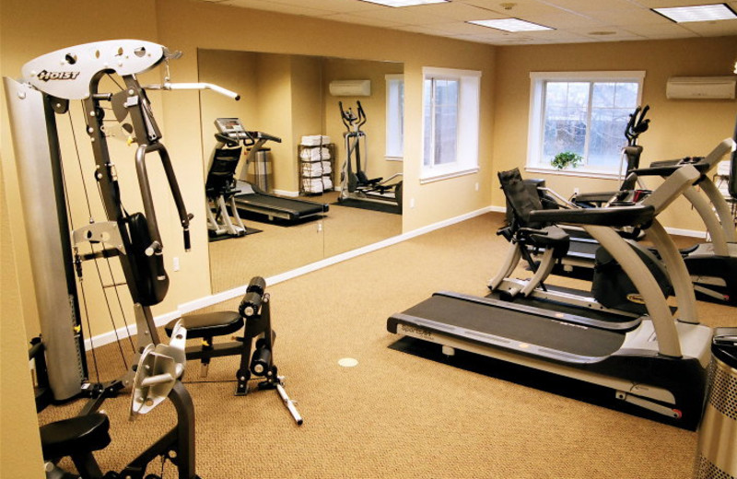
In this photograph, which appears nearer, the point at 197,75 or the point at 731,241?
the point at 197,75

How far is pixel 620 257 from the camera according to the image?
329 cm

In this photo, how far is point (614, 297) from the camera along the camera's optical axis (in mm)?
4691

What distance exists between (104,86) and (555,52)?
6.31m

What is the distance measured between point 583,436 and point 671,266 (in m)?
1.27

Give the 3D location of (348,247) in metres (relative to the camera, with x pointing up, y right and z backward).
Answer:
(-0.09, -0.22, -6.51)

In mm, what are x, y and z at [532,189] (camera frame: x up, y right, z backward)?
(489, 1593, -5605)

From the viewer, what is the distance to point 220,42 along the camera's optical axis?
468cm

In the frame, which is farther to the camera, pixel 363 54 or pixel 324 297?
pixel 363 54

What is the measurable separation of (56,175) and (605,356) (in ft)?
11.0

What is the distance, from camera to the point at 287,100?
553 centimetres

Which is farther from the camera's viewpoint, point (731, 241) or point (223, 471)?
point (731, 241)

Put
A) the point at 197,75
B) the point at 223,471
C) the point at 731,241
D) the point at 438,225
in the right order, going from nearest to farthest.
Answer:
the point at 223,471, the point at 197,75, the point at 731,241, the point at 438,225

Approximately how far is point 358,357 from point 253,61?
108 inches

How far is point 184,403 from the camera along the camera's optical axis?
2301 mm

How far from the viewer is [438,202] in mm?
7797

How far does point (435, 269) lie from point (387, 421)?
116 inches

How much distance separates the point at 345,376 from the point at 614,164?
602 cm

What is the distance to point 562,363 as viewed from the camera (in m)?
3.40

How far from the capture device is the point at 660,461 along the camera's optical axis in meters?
2.84

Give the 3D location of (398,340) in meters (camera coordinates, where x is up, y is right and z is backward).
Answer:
(-0.75, 0.22, -4.25)

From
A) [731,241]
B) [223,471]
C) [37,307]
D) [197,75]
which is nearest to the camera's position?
[223,471]

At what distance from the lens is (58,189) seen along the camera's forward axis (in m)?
3.25
